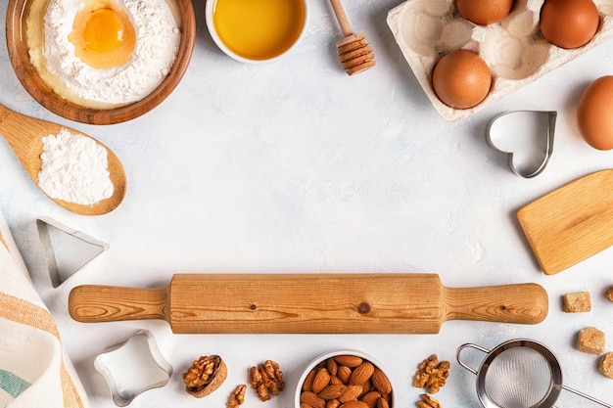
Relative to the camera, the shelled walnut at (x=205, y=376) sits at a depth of 821 mm.
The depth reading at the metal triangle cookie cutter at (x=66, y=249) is 831 mm.
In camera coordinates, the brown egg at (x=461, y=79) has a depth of 773 mm.
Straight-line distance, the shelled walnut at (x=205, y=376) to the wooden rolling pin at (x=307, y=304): 102 mm.
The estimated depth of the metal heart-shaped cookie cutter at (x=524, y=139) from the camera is 822 mm.
